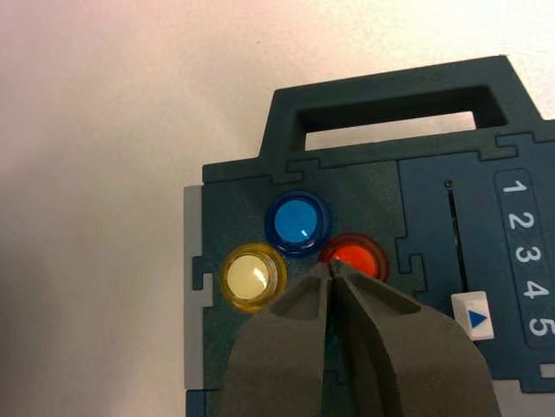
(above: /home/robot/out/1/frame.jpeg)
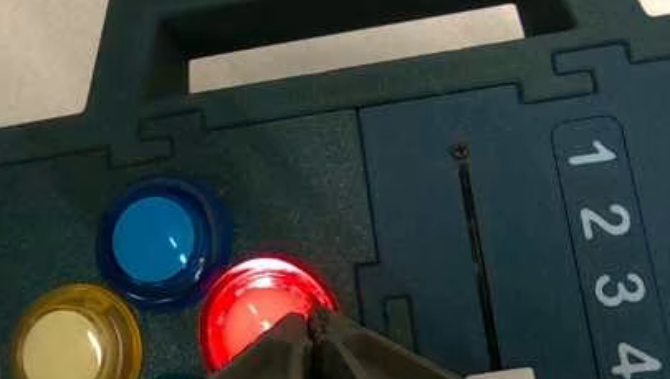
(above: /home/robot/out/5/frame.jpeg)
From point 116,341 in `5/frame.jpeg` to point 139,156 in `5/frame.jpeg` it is 2 inches.
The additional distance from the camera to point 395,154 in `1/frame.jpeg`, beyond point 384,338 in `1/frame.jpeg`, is 4 inches.
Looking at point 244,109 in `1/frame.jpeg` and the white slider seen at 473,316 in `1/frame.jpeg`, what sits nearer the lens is the white slider seen at 473,316 in `1/frame.jpeg`.
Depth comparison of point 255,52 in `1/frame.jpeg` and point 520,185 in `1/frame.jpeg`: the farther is point 255,52 in `1/frame.jpeg`.
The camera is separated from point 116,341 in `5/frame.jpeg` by 6 inches.
